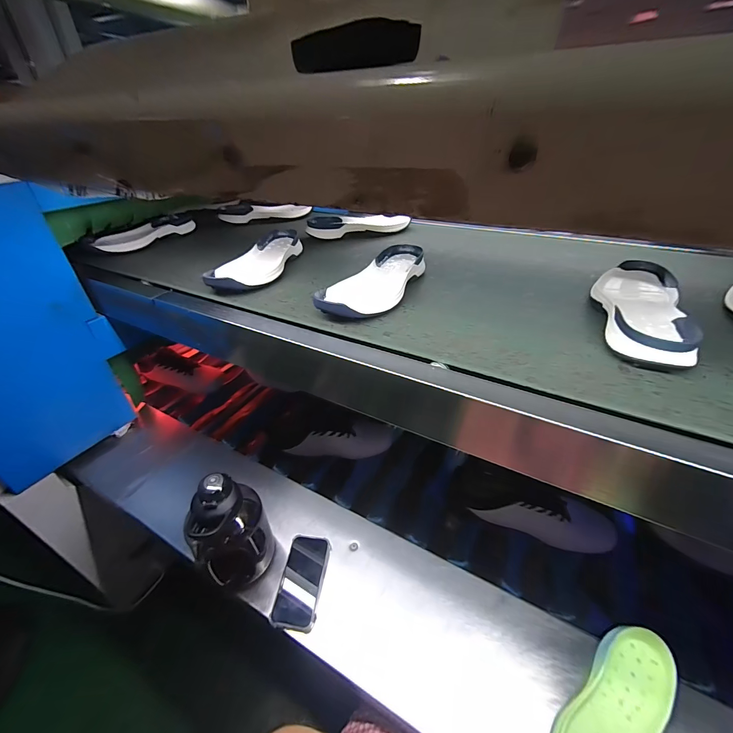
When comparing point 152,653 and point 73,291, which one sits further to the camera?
point 152,653

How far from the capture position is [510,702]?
0.511 meters

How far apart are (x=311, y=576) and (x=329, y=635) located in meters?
0.103

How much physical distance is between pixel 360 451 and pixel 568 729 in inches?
22.75

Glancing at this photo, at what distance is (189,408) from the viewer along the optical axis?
45.23 inches

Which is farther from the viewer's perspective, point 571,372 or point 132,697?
point 132,697

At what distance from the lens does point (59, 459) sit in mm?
846

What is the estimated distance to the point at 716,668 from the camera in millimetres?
570

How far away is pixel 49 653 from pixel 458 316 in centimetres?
175.9

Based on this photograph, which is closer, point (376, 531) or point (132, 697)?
point (376, 531)

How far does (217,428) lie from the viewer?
1144 mm

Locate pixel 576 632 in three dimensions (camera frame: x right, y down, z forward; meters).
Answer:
(0.347, 0.440, 0.564)

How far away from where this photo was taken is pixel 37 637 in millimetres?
1179

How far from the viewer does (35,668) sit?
1157mm

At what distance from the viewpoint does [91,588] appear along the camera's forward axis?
102.0 centimetres

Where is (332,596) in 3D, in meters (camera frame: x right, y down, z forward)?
(-0.061, 0.420, 0.621)

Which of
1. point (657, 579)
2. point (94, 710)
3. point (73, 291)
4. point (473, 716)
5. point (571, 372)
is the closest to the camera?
point (571, 372)

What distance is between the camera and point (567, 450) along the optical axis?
0.762 metres

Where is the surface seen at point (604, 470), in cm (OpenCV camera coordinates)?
(50.2, 21.9, 71.8)

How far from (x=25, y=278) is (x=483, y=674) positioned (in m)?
1.142

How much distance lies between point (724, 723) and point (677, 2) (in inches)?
31.35

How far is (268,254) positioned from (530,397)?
65.5cm

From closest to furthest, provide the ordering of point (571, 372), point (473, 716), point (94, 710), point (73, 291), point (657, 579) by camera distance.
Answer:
1. point (571, 372)
2. point (473, 716)
3. point (657, 579)
4. point (73, 291)
5. point (94, 710)
